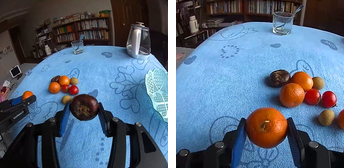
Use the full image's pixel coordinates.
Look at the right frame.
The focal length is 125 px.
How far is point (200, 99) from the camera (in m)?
0.191
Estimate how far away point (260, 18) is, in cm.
168.0
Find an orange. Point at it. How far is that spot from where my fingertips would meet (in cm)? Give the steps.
Where the fingertips would meet: pixel (266, 121), depth ≈ 13.1 cm
Orange: pixel (266, 127), depth ≈ 9.7 cm
Forward = object depth - fingertip depth = 9.7 - 13.1 = -3.4 cm
Right of the fingertips ≈ 0.0 cm
Down from the fingertips ≈ -0.4 cm
Distance = sqrt(forward^2 + right^2 + down^2) = sqrt((-3.4)^2 + 0.0^2 + (-0.4)^2) = 3.4 cm
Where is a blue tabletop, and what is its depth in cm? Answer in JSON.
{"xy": [207, 81], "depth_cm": 22.2}
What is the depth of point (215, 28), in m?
1.919
